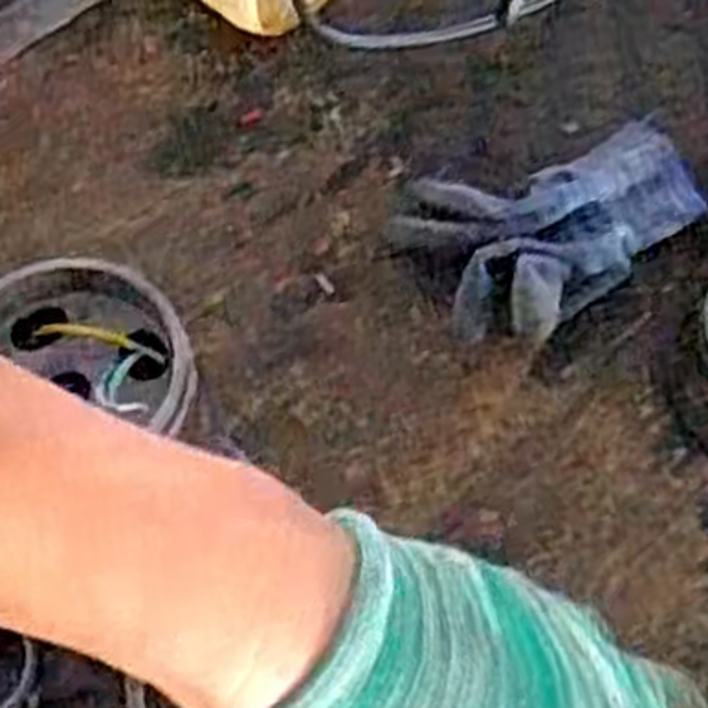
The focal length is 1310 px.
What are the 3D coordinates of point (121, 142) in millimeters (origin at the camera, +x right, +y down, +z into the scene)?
(-136, -124, 756)

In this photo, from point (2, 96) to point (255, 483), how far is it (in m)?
0.516

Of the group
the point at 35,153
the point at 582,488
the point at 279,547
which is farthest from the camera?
the point at 35,153

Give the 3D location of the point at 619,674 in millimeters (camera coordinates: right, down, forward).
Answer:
(70, 84, 364)

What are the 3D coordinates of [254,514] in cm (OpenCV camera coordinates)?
(-2.5, 3.9, 32.9)

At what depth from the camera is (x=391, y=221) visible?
2.344 ft

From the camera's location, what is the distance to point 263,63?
0.781 meters

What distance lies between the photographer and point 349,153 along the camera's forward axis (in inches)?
29.63

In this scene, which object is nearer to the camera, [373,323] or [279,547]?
[279,547]

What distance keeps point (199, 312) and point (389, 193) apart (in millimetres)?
126

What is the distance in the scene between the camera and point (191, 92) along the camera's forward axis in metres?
0.772

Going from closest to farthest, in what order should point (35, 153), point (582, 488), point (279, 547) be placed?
1. point (279, 547)
2. point (582, 488)
3. point (35, 153)

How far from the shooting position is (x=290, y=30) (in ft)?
2.572

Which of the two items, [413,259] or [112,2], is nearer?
[413,259]

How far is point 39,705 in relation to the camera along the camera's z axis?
57.1 cm

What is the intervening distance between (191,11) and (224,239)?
17.0 cm

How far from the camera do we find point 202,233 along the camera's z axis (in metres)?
0.730

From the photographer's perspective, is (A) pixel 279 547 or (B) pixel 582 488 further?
(B) pixel 582 488

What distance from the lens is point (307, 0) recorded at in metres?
0.772

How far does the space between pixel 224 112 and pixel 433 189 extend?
0.461ft

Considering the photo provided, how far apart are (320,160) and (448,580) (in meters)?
0.433

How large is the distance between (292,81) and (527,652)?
1.603 feet

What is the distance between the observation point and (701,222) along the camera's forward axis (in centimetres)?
71.0
